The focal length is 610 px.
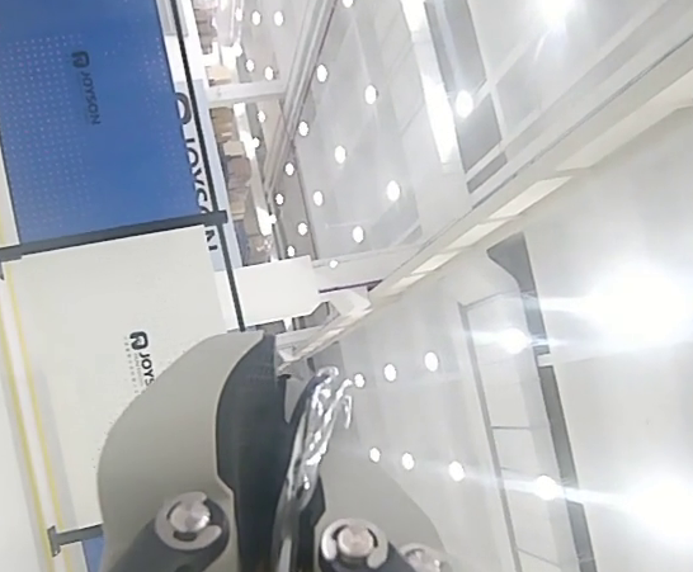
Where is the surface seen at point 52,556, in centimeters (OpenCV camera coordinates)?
(-150.9, 136.8, 281.5)

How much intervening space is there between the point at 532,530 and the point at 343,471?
5988 mm

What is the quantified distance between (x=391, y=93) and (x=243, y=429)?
5.898 m

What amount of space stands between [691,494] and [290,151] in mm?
4834

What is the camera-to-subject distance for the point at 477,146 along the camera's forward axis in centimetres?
534.6

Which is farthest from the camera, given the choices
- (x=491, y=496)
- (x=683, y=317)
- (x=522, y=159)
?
(x=491, y=496)

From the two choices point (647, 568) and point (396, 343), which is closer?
point (647, 568)

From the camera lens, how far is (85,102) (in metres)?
3.174

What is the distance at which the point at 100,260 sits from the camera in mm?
3071

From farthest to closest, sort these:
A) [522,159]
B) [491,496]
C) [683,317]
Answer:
[491,496] > [522,159] > [683,317]

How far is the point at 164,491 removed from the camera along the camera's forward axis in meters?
0.092

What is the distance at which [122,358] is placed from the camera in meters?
3.011

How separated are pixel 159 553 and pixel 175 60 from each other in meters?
3.674

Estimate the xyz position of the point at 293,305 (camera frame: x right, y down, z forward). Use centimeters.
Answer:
(-50.4, 18.3, 588.2)

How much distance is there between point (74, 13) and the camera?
323.8 centimetres

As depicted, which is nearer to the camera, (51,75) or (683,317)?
(51,75)

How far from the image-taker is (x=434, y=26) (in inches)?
208.88

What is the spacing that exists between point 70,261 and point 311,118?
4062 mm

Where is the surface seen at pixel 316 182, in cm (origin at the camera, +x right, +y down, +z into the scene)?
(-33.0, -110.6, 684.7)

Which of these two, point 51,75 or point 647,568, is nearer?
point 51,75

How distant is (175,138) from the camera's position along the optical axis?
3259 millimetres

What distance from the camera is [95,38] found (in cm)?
324.4

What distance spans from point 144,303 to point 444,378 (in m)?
3.939
